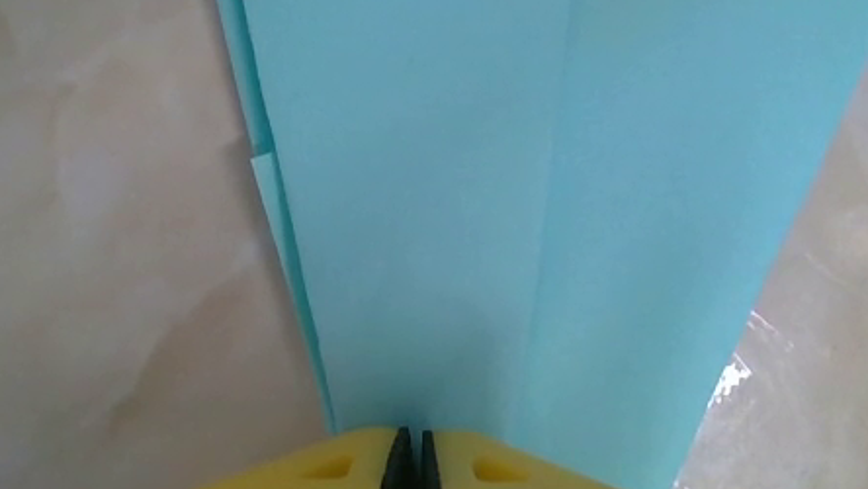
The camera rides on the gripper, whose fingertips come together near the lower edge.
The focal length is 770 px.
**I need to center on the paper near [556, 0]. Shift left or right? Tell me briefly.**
My answer: right.

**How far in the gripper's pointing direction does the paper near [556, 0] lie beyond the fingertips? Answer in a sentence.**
The paper near [556, 0] is 33 mm ahead.

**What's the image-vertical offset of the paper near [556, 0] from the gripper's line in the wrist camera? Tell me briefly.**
Roughly 50 mm up.

